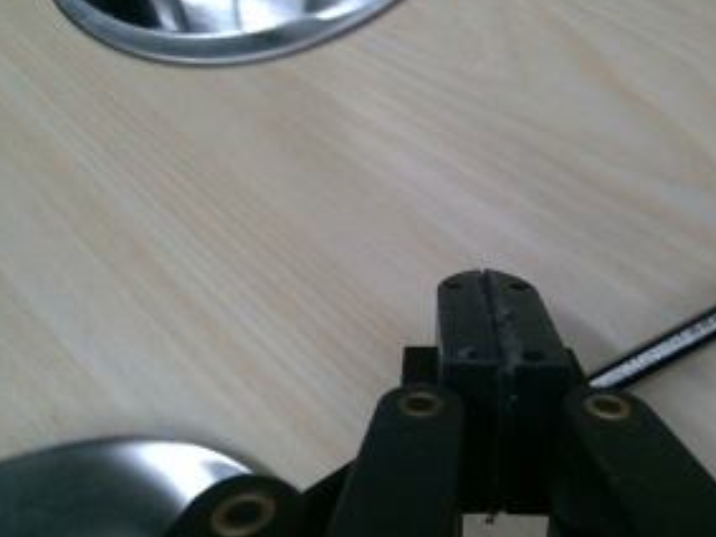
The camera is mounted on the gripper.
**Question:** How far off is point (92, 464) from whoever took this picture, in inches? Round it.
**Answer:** 5in

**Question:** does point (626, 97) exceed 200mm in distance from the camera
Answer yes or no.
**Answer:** no

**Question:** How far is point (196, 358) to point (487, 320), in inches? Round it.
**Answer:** 3in

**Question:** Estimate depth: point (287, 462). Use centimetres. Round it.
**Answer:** 12cm

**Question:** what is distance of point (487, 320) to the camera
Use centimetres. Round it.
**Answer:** 8cm

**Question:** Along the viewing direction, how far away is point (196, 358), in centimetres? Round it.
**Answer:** 14cm

